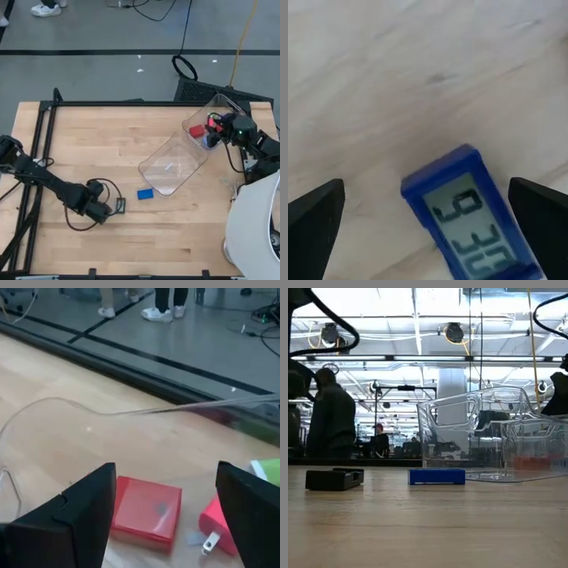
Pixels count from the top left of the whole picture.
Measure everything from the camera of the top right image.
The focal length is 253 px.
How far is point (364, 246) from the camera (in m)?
0.129
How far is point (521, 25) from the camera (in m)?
0.111
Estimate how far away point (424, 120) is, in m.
0.118
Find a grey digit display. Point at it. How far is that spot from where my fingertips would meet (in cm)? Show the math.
Where the fingertips would meet: pixel (425, 186), depth: about 11.0 cm
Grey digit display: pixel (474, 218), depth: about 11.0 cm
Forward = object depth - fingertip depth = 11.0 - 11.0 = 0.0 cm
Right of the fingertips: about 2.1 cm
Down from the fingertips: about 1.4 cm
Total distance = sqrt(forward^2 + right^2 + down^2) = sqrt(0.0^2 + 2.1^2 + 1.4^2) = 2.5 cm
